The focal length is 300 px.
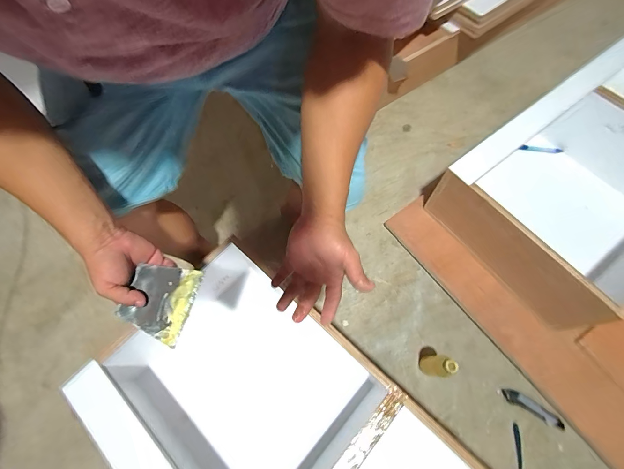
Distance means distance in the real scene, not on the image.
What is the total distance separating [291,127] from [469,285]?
2.425 ft

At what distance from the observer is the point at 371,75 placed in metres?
0.327

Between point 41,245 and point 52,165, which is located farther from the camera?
point 41,245

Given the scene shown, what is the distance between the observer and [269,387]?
0.888m

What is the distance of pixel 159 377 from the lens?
841mm

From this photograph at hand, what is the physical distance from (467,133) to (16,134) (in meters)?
1.275

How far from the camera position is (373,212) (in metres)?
1.046

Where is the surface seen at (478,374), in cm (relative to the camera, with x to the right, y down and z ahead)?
(46.4, 38.8, 84.6)

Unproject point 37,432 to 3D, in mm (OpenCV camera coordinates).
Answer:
(-756, 546, 838)

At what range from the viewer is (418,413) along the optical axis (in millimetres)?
616

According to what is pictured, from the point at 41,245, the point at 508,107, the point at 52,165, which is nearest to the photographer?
the point at 52,165

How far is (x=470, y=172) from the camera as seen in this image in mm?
760

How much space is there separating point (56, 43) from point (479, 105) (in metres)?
1.398

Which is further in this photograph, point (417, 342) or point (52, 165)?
point (417, 342)

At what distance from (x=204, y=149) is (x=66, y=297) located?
699 millimetres

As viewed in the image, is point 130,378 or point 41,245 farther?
point 41,245

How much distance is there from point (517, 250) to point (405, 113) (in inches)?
27.00

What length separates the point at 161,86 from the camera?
17.46 inches

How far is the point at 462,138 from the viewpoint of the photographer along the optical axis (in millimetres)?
1158

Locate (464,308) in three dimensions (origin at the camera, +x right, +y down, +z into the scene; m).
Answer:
(0.445, 0.217, 0.886)

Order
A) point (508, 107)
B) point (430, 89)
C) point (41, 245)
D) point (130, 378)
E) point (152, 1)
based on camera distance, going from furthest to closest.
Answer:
point (430, 89), point (508, 107), point (41, 245), point (130, 378), point (152, 1)

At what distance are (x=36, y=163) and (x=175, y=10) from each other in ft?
0.929

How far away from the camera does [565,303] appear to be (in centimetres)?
71.9
